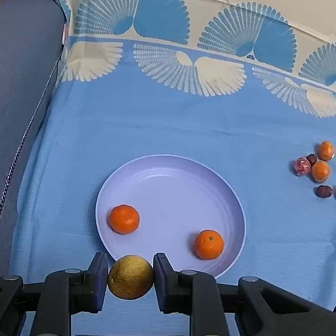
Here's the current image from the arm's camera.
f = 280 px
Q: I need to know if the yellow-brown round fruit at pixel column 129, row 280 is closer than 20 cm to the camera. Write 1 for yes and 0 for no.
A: 1
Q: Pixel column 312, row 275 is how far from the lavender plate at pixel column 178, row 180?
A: Approx. 25.1 cm
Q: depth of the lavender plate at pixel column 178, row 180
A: Approx. 41.7 cm
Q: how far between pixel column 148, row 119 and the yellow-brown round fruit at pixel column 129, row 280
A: Approx. 41.2 cm
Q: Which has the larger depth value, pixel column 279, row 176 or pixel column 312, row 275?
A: Pixel column 279, row 176
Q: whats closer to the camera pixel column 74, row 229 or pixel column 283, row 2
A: Pixel column 74, row 229
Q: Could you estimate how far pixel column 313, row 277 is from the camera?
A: Approx. 35.3 cm
